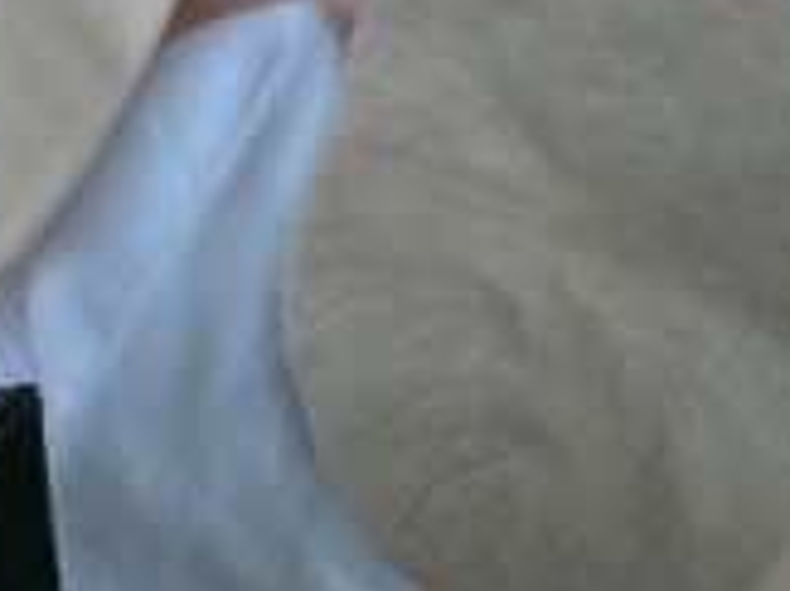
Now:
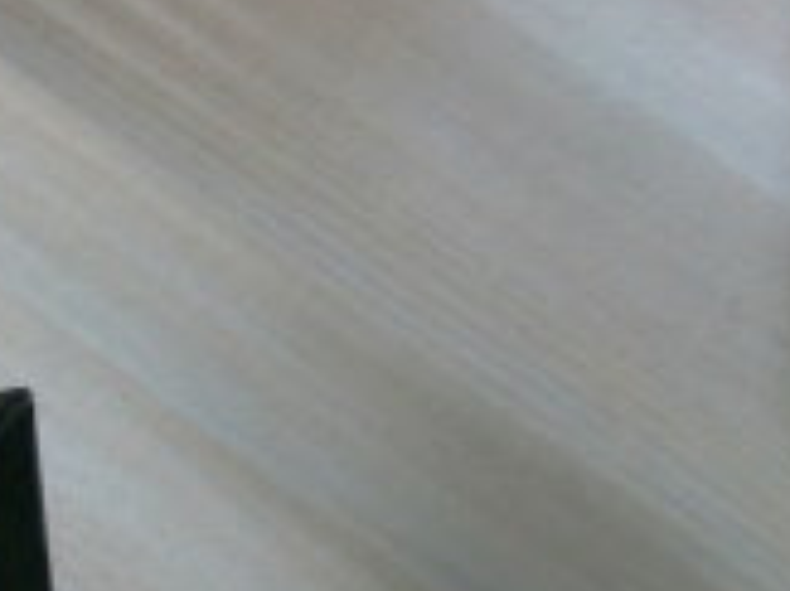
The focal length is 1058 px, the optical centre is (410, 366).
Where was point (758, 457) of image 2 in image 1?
out of view
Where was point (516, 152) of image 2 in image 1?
out of view
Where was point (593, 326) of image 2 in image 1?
out of view
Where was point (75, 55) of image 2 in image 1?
out of view
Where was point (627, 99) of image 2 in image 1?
out of view
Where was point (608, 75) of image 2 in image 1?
out of view
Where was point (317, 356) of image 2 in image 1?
out of view
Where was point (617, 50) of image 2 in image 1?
out of view
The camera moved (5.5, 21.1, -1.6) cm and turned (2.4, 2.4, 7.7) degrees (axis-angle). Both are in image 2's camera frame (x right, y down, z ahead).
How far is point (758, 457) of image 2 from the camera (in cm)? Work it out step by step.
Match in image 1: out of view, so can't triangulate
Depth ≈ 16.5 cm
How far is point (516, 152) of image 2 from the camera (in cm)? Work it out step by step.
Match in image 1: out of view, so can't triangulate
Depth ≈ 16.9 cm
